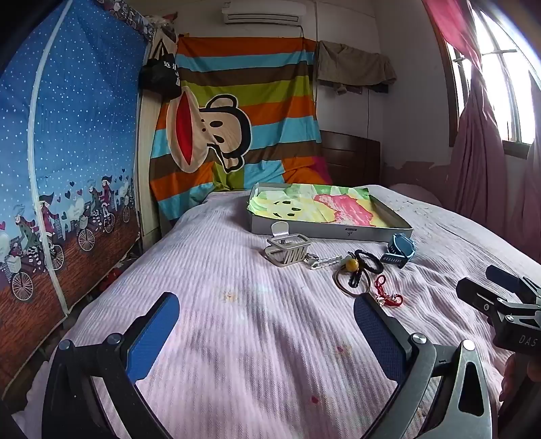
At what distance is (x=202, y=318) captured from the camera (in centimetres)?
16.0

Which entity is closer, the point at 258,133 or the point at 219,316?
the point at 219,316

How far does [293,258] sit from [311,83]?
6.165 feet

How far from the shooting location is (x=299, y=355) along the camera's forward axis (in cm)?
14.2

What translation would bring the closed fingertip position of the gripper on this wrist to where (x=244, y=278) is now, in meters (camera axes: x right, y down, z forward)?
(-0.024, 0.012, 0.092)

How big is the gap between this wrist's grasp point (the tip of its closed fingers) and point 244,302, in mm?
71

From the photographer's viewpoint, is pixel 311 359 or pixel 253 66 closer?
pixel 311 359

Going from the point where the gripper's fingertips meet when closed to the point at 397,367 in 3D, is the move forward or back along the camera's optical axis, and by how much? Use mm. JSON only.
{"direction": "back", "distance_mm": 73}

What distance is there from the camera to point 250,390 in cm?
11.5

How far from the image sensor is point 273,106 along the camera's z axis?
145.3 centimetres

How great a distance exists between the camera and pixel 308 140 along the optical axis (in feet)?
4.950

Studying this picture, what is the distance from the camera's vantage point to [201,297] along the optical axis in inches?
7.17

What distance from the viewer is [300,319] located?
178mm

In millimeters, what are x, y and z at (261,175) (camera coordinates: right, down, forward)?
(-40, -399, 1351)

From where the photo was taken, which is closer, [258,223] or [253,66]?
[258,223]

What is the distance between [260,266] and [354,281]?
128mm

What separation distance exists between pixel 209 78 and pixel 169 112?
0.478 metres

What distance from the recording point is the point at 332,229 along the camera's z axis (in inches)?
14.10

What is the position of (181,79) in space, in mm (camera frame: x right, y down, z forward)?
(-660, -1200, 1159)

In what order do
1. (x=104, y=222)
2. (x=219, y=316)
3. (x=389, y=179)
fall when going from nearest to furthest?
1. (x=219, y=316)
2. (x=104, y=222)
3. (x=389, y=179)

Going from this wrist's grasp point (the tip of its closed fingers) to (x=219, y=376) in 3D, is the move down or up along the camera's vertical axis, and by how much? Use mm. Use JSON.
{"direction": "down", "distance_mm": 63}

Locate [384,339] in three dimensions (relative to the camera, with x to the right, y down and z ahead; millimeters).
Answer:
(51, 45, 71)

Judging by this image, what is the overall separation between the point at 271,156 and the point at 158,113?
0.907 meters

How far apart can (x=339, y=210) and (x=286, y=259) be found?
30.6 centimetres

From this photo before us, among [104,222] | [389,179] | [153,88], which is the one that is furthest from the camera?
[389,179]

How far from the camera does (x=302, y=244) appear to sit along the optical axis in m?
0.273
